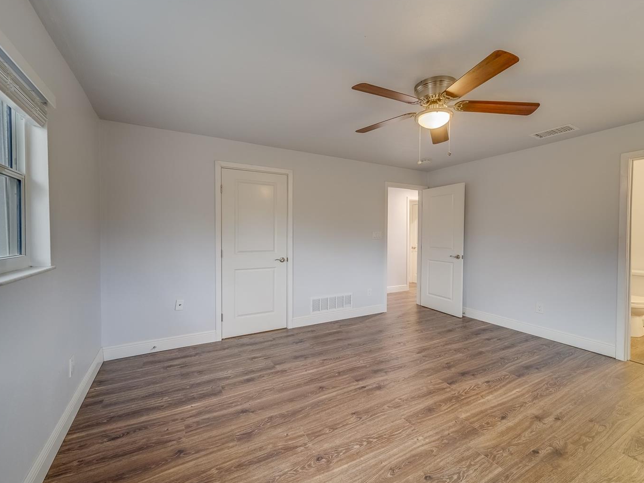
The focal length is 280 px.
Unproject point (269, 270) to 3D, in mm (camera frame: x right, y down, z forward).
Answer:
(-695, 391, 3766)

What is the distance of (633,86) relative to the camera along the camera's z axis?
6.52ft

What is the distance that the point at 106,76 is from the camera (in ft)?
6.93

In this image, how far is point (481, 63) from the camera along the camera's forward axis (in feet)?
4.53

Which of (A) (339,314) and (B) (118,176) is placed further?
(A) (339,314)

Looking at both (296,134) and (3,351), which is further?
(296,134)

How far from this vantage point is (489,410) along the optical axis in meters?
2.01

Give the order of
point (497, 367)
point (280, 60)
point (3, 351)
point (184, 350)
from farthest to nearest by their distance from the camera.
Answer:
point (184, 350), point (497, 367), point (280, 60), point (3, 351)

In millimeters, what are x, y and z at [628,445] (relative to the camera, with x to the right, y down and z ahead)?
(1910, 1270, 1633)

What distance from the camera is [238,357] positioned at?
9.74 ft

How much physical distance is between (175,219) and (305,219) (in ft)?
5.21

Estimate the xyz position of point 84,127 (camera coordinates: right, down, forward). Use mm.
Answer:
(-1935, -932, 2389)

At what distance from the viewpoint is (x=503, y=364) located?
2.70 metres

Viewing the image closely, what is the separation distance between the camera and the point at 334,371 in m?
2.65

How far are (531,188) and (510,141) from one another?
750 millimetres

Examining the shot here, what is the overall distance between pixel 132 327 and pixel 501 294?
183 inches

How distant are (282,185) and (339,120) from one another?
4.38 ft

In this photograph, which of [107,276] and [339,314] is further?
[339,314]

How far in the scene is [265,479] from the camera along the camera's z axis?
58.8 inches

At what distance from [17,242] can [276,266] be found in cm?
252

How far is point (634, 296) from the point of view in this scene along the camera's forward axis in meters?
3.42

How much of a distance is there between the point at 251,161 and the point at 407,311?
11.1 ft

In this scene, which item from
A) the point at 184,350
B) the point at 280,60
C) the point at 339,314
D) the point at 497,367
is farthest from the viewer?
the point at 339,314
